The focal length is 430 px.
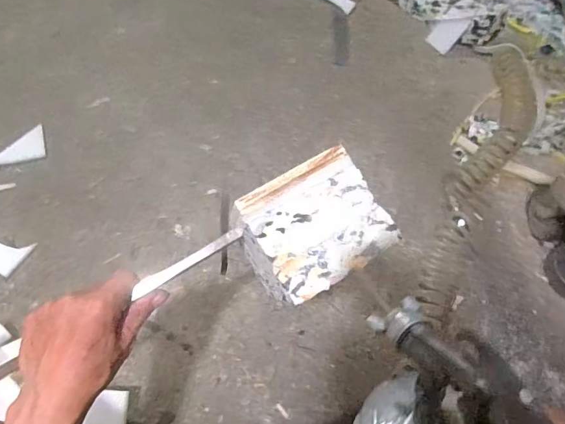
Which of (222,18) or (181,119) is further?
(222,18)

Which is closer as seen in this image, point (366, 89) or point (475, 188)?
point (475, 188)

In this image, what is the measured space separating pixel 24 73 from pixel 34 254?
482 mm

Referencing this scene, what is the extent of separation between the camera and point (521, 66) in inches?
37.98

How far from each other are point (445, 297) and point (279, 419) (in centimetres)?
32.3

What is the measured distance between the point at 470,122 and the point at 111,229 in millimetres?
759

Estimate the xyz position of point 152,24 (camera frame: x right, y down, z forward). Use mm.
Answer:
(-338, -485, 1138)

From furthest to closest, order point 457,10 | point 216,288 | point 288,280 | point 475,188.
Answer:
point 457,10, point 475,188, point 216,288, point 288,280

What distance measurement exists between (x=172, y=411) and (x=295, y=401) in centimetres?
18.5

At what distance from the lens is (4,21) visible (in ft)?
3.73

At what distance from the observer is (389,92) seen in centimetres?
100.9

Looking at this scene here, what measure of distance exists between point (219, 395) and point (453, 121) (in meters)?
0.73

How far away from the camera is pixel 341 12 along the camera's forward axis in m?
1.14

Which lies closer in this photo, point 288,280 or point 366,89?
point 288,280

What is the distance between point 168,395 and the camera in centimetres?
64.0

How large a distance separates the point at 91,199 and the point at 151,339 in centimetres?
32.2

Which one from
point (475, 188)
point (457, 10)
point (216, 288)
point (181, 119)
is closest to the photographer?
point (216, 288)

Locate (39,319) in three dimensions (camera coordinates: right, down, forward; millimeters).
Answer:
(-198, 87, 342)

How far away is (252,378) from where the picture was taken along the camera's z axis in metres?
0.66

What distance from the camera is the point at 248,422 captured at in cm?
62.4

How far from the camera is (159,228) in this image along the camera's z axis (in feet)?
2.67

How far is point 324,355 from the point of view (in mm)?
691

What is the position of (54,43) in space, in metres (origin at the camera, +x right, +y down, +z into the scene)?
(-0.561, -0.411, 1.067)
